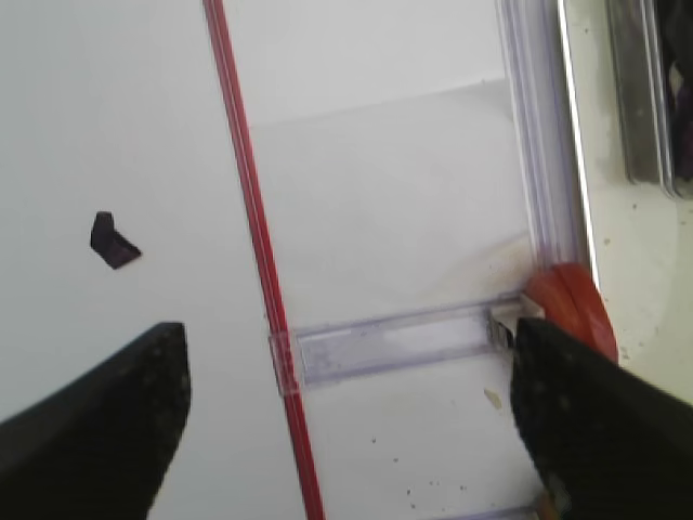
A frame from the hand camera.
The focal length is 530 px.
Check: the spot at pixel (24, 132) nearer than 8 inches to camera? no
What's the camera's distance to the spot at pixel (265, 234)? A rough figure will do. 12 inches
Give an estimate of the distance between the spot at pixel (222, 173) and the spot at pixel (561, 258). A rough figure will do. 8 inches
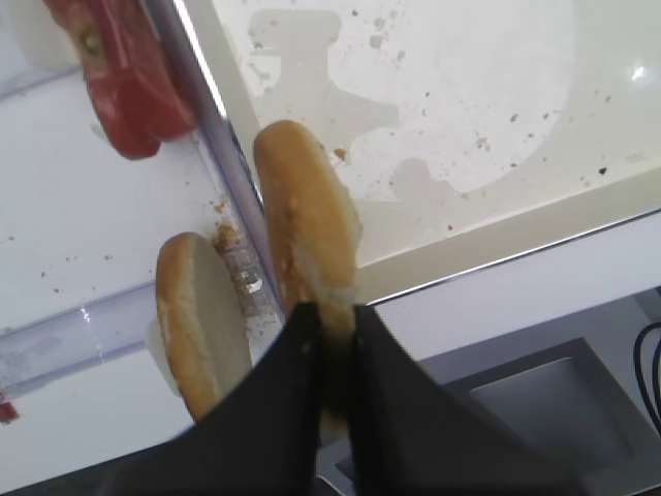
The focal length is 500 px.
Check: the spot at pixel (614, 67) nearer than 5 inches to camera? no
What's the camera's distance to the spot at pixel (29, 162)? A rough figure will do. 9 inches
Give an estimate of the distance between the spot at pixel (170, 109) and the spot at pixel (144, 231). A rough figure will do. 4 inches
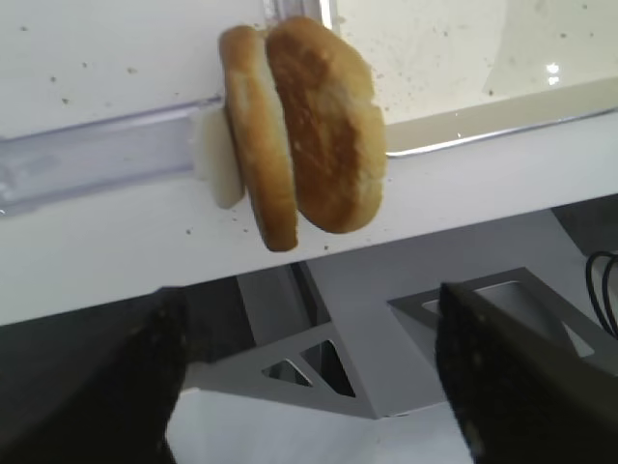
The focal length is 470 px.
Check: the spot at pixel (92, 62) nearer than 4 inches to camera? no
What's the camera's distance to the spot at pixel (105, 50)? A rough figure will do. 8 inches
Give an estimate of the distance between the spot at pixel (435, 389) and the spot at pixel (600, 403). A rough figure will do. 16 inches
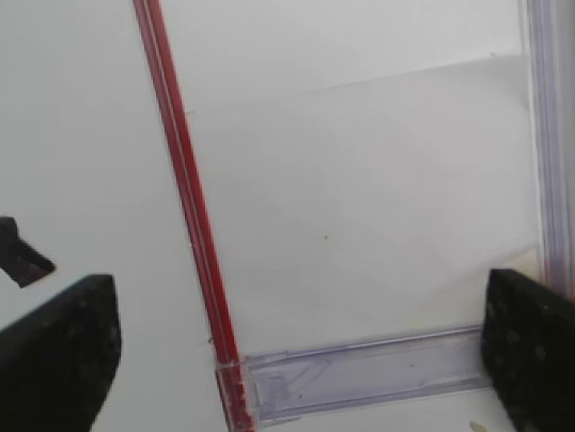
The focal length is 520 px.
Check: the spot at pixel (555, 320) nearer than 9 inches to camera? yes
What's the camera's distance to the spot at pixel (270, 141)? A rough figure will do. 9 inches
Give an estimate of the distance between the spot at pixel (555, 320) and the spot at pixel (450, 275). A rough figure will do. 7 inches
